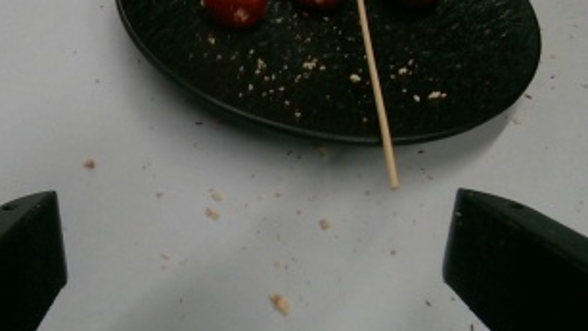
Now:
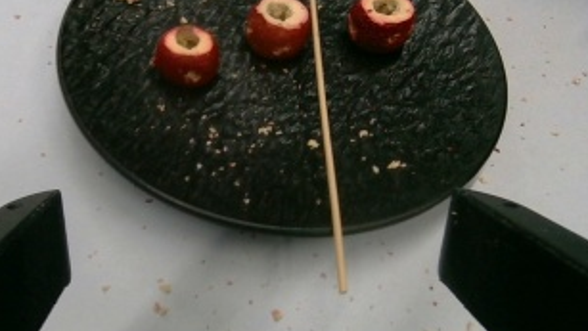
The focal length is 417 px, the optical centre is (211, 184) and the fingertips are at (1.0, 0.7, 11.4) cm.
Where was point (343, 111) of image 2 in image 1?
[382, 54]
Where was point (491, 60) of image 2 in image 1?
[523, 11]
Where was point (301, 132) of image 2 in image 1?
[343, 69]
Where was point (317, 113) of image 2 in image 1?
[358, 52]
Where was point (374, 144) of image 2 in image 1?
[413, 80]
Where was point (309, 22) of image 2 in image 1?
out of view
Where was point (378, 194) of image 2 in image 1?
[421, 116]
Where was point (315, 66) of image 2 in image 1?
[356, 12]
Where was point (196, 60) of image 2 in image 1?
out of view
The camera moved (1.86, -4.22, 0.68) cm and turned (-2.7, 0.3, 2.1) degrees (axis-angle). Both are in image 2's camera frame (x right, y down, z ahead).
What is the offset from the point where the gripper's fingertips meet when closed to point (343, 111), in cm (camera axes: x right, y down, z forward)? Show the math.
Match in image 1: (382, 54)
Lens distortion: small
Corrected for the turn = (382, 54) rotated by (2.7, -0.3, -2.1) degrees = (377, 26)
Disparity in y = 26 - 111 = -85 px
Pixels from centre = 26 - 184 = -158 px
Depth = (focal length * move down - pixels from centre * move ahead) / disparity = (417 * (-4.22) - (-158) * 0.68) / (-85) = (-1759.74 - (-107.44)) / (-85) = -1652.3 / (-85) = 19.4 cm
Right of the camera = (x - centre x) * depth / focal length = (343 - 211) * 19.4 / 417 = 6.1 cm
Down from the camera = (y - centre y) * depth / focal length = (111 - 184) * 19.4 / 417 = -3.4 cm
Offset = (right, down, depth) - fingertips = (6.1, -3.4, 19.4) - (1.0, 0.7, 11.4) = (5.1, -4.1, 8.0) cm
Between the fingers? no
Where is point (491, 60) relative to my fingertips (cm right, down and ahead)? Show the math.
Match in image 1: (523, 11)
Lens distortion: small
Corrected for the turn = (523, 11) rotated by (2.7, -0.3, -2.1) degrees = (519, -23)
Disparity in y = -23 - 60 = -83 px
Pixels from centre = -23 - 184 = -207 px
Depth = (focal length * move down - pixels from centre * move ahead) / disparity = (417 * (-4.22) - (-207) * 0.68) / (-83) = (-1759.74 - (-140.76)) / (-83) = -1618.98 / (-83) = 19.5 cm
Right of the camera = (x - centre x) * depth / focal length = (491 - 211) * 19.5 / 417 = 13.1 cm
Down from the camera = (y - centre y) * depth / focal length = (60 - 184) * 19.5 / 417 = -5.8 cm
Offset = (right, down, depth) - fingertips = (13.1, -5.8, 19.5) - (1.0, 0.7, 11.4) = (12.1, -6.5, 8.1) cm
Between the fingers? no
